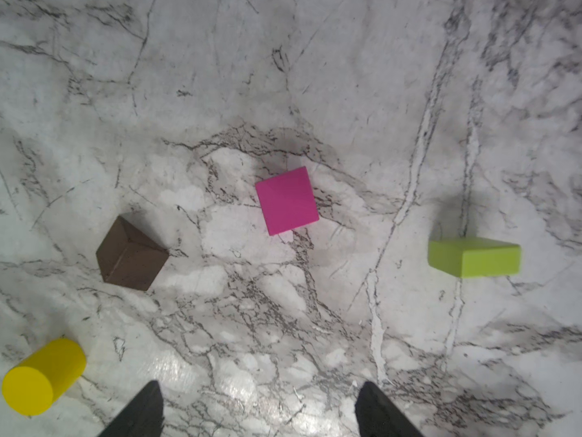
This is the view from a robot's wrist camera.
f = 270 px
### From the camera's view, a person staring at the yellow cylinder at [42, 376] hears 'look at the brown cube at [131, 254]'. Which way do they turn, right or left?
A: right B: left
A

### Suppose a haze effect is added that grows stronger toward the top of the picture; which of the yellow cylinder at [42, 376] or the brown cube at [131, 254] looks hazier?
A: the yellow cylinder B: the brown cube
B

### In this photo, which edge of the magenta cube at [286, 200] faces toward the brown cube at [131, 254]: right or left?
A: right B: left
B

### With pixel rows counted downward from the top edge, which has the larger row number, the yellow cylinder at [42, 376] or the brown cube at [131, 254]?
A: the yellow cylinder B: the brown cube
A

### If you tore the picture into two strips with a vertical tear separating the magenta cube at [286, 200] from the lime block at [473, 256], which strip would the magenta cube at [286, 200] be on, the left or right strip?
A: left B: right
A

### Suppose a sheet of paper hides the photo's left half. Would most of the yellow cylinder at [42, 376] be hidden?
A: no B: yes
B

